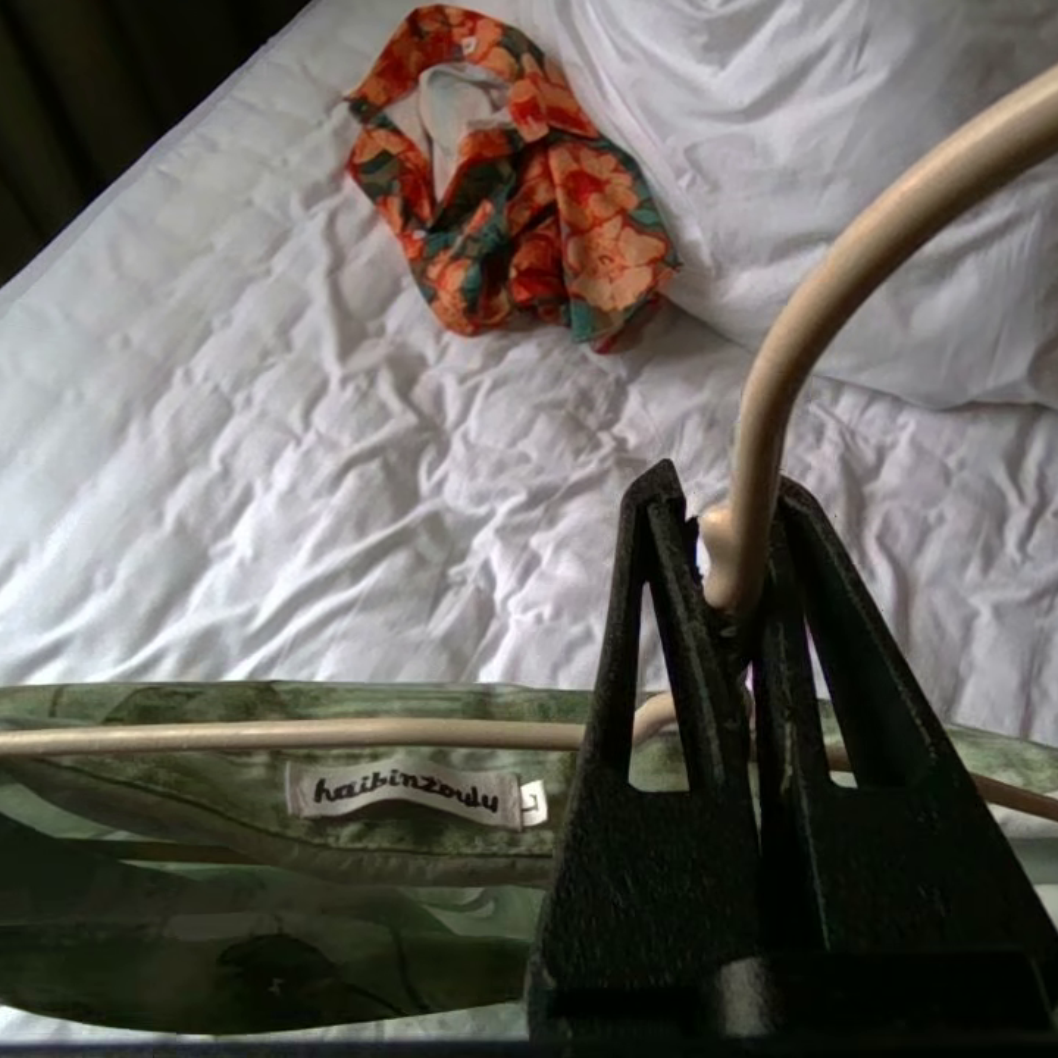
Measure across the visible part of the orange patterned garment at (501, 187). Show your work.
Actual span ≈ 22.4 cm
Endpoints: (408, 262), (588, 119)
Span in pixels = √((588 - 408)² + (262 - 119)²) = 230 px
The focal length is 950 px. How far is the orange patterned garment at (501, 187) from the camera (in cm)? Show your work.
Depth = focal length × actual span / span in pixels = 950 × 22.4 / 230 = 92.5 cm
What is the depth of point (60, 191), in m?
1.54
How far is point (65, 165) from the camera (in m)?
1.53
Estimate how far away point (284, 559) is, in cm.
78.2
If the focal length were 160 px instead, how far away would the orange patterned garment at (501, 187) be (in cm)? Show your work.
Depth = focal length × actual span / span in pixels = 160 × 22.4 / 230 = 15.6 cm
